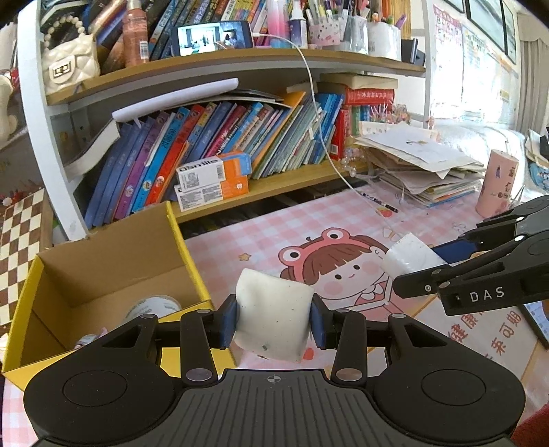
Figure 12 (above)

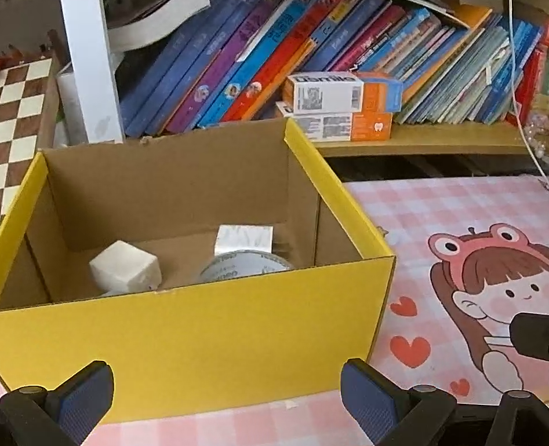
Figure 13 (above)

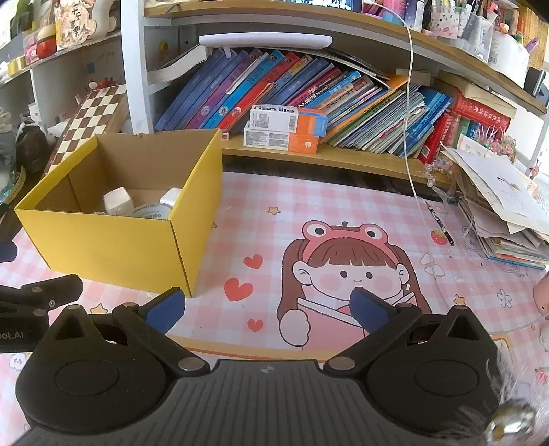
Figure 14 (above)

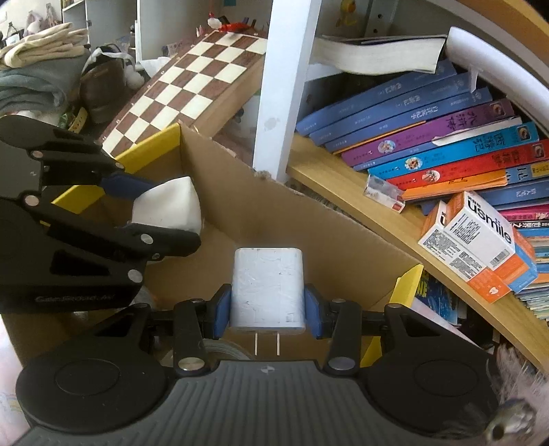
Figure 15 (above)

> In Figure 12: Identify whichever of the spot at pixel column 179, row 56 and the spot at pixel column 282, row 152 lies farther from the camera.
spot at pixel column 282, row 152
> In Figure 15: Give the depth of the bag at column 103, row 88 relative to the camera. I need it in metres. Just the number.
0.277
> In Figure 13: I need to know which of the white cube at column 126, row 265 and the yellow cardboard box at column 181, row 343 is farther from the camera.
white cube
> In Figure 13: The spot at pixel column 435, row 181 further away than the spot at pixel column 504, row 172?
No.
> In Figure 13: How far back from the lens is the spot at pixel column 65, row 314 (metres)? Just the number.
0.196
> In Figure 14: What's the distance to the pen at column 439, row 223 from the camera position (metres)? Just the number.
0.413
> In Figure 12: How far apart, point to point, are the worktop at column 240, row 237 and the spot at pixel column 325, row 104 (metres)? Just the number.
0.399
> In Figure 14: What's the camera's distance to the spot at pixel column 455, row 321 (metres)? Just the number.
0.067
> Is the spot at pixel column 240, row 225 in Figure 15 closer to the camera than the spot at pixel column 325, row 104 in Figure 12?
Yes.
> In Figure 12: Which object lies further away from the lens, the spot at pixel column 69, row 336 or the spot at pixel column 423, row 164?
spot at pixel column 423, row 164
